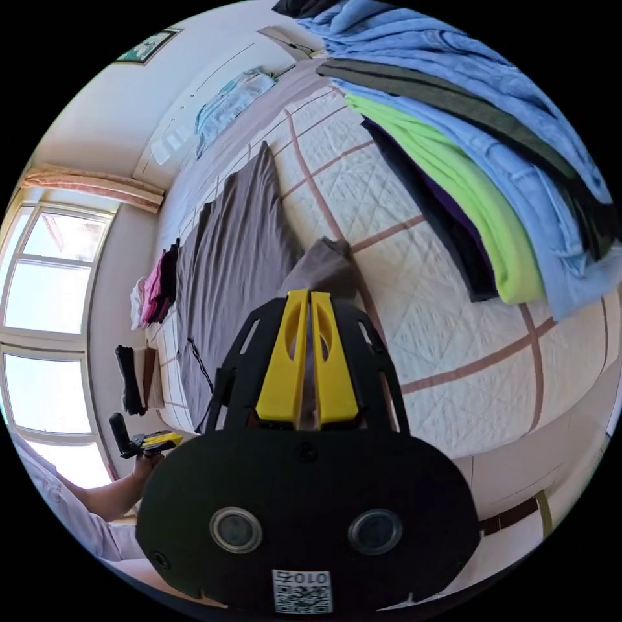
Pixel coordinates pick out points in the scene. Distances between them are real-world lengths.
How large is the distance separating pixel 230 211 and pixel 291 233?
0.914ft

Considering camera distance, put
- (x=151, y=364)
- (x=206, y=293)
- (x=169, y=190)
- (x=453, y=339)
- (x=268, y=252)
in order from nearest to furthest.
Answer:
(x=453, y=339) < (x=268, y=252) < (x=206, y=293) < (x=151, y=364) < (x=169, y=190)

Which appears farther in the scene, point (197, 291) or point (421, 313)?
point (197, 291)

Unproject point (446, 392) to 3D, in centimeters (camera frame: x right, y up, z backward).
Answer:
(15.3, -8.4, -16.1)

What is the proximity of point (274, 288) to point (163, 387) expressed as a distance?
3.100 ft

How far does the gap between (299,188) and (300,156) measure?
0.356ft

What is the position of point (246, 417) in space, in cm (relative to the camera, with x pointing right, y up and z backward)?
(-2.3, -3.6, -5.8)

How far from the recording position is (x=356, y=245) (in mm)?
237

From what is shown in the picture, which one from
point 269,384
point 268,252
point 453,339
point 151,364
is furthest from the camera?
point 151,364

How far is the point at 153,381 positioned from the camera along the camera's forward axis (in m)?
0.736

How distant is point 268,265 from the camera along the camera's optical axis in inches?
12.33

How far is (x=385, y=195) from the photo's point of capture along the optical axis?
215 mm

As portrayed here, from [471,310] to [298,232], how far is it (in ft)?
0.918

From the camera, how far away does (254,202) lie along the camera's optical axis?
364mm

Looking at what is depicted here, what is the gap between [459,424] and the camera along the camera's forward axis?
14.7 centimetres

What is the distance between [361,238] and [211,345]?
409 millimetres

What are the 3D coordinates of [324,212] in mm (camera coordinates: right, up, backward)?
(23, 172, -267)

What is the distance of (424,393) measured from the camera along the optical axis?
6.91 inches

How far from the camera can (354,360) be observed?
77 millimetres

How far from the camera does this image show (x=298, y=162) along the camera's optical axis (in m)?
0.311

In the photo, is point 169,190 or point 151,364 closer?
point 151,364

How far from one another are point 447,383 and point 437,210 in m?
0.199
